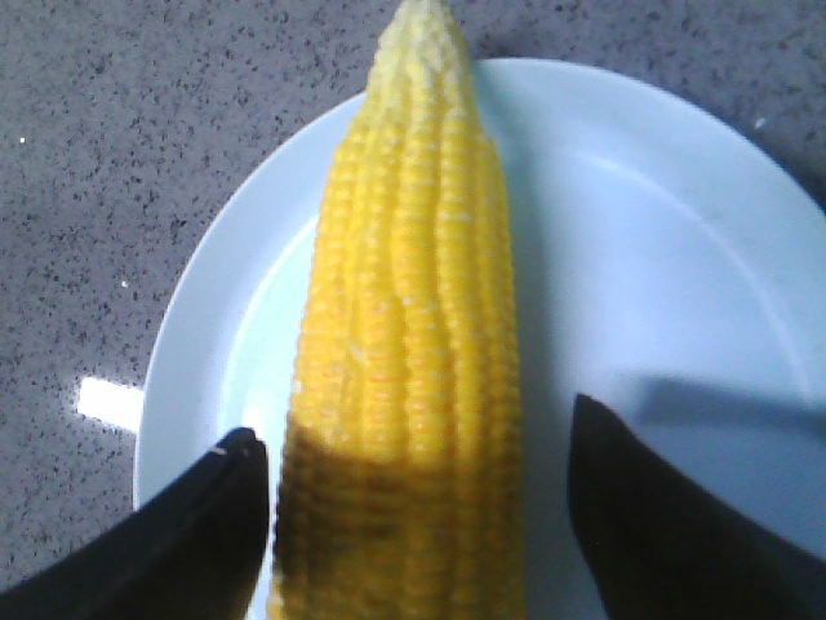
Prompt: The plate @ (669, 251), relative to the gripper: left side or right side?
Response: Right, that's it.

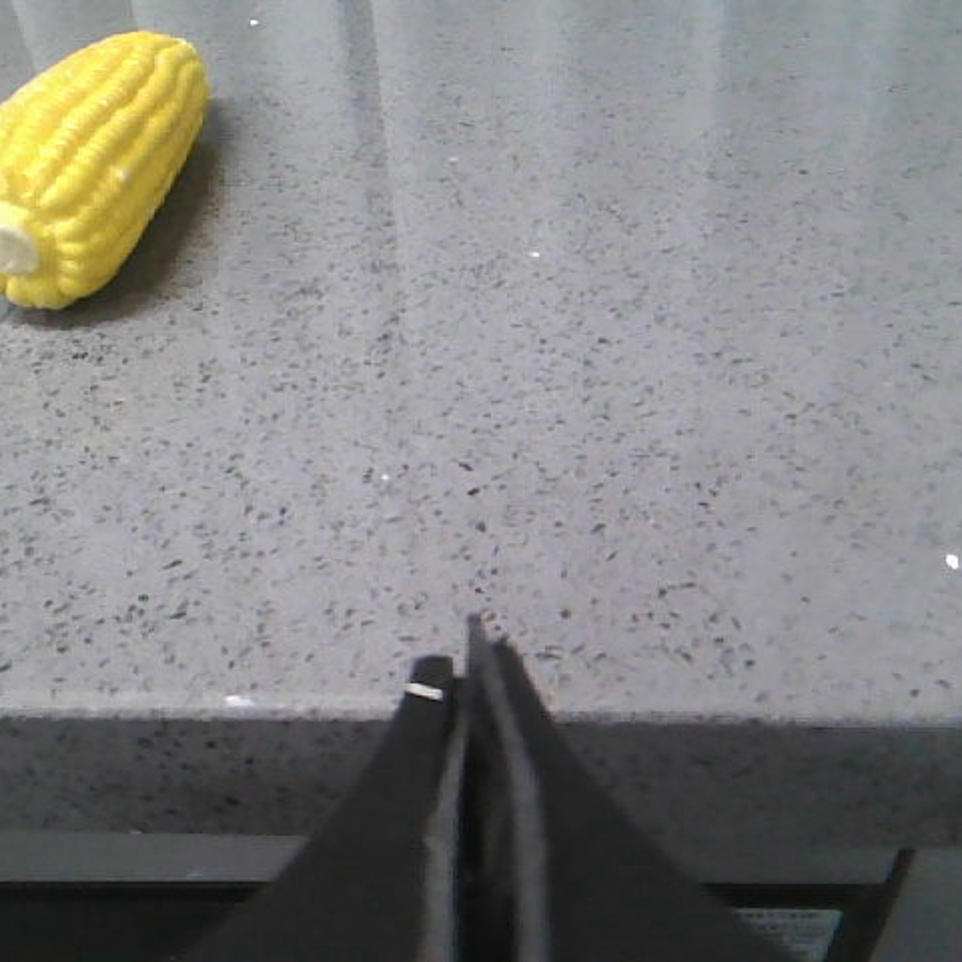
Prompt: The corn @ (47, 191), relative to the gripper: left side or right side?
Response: Left, that's it.

